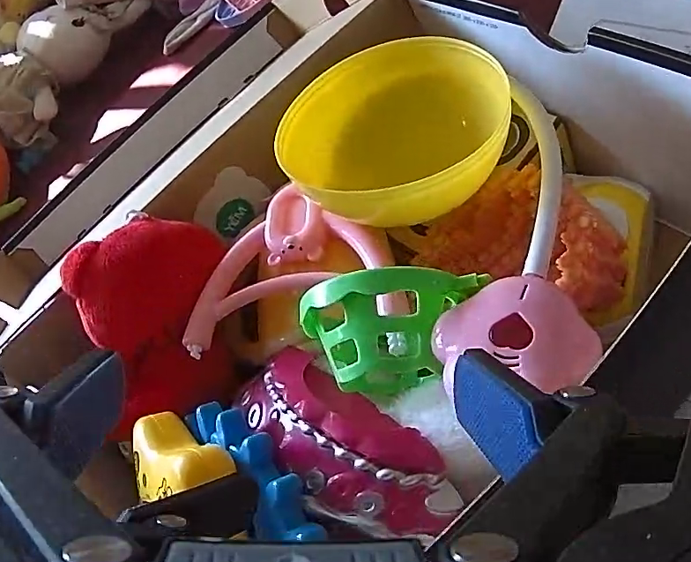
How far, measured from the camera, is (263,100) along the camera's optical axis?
33.0 cm

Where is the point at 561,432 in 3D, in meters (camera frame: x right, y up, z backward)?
(0.030, -0.022, -0.087)

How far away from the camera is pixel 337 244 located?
0.28 metres

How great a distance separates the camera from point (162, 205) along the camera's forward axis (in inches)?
12.73

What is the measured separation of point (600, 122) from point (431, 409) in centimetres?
16.6

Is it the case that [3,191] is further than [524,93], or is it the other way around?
[3,191]

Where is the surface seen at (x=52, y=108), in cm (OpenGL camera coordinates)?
(-33.5, 19.3, -68.3)

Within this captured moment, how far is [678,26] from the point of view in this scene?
1.265ft

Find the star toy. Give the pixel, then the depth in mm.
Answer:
[177, 459], 235 mm

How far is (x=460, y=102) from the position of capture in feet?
0.91

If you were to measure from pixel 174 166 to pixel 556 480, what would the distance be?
0.38 metres

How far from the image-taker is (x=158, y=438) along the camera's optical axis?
0.26 m

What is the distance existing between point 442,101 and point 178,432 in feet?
0.60

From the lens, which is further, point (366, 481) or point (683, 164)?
point (683, 164)

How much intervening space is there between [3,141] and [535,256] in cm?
67.7

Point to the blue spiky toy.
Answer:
[261,468]

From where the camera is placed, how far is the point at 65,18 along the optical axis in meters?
0.71

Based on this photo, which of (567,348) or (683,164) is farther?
(683,164)

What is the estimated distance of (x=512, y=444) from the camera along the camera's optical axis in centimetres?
10.8
